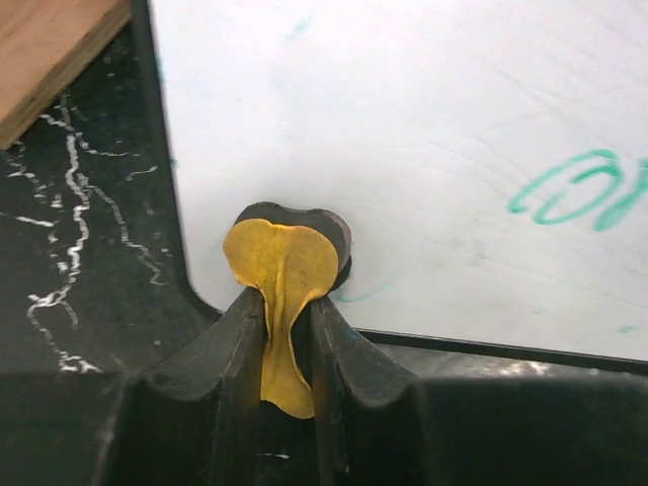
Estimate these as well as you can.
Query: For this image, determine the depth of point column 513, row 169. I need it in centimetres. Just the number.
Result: 12.6
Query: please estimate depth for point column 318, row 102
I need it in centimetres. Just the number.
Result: 12.4
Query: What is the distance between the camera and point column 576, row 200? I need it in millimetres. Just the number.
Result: 128
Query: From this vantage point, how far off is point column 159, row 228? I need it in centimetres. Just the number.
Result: 18.1
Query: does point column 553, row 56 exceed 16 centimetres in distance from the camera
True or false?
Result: False
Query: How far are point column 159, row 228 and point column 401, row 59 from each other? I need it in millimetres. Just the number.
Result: 118
